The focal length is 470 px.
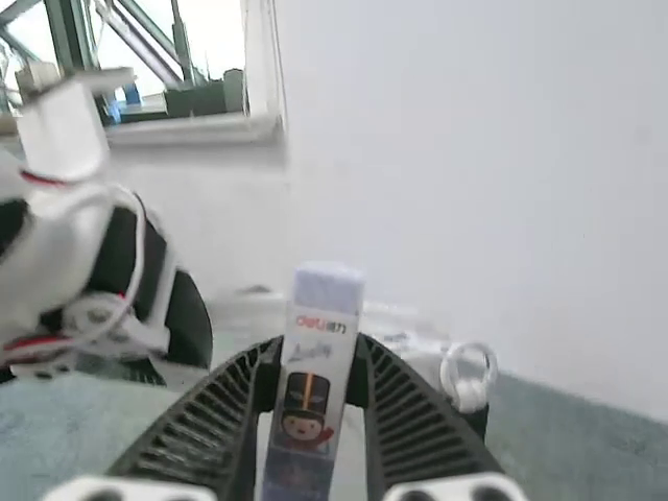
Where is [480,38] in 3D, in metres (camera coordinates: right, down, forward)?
(0.132, -0.205, 0.455)

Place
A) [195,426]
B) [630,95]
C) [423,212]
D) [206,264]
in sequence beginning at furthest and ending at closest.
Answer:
[206,264] → [423,212] → [630,95] → [195,426]

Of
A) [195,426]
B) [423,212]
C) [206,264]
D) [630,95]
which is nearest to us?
[195,426]

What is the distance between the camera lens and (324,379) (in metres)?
0.118

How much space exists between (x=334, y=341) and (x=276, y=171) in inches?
24.60

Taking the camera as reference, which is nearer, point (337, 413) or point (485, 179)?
point (337, 413)

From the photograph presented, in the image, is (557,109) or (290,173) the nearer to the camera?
(557,109)

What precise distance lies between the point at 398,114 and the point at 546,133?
0.554 feet

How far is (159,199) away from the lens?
100.1 centimetres

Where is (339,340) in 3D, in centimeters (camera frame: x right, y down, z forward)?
(-0.1, 2.2, 11.8)

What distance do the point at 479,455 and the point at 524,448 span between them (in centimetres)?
38.2

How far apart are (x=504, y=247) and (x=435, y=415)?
43.7 centimetres

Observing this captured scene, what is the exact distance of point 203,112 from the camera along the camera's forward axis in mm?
844

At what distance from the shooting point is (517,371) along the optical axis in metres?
0.528

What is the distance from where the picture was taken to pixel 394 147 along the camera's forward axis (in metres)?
0.557

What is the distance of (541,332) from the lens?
0.501m

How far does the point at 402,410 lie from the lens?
0.319 feet

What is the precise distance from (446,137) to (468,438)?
0.458 meters

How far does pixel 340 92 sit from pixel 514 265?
29.6cm

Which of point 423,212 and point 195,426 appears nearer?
point 195,426

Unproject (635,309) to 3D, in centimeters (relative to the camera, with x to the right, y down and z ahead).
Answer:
(26.6, 5.3, 43.1)

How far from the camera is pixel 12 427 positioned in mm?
474

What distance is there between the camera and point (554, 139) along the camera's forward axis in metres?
0.434
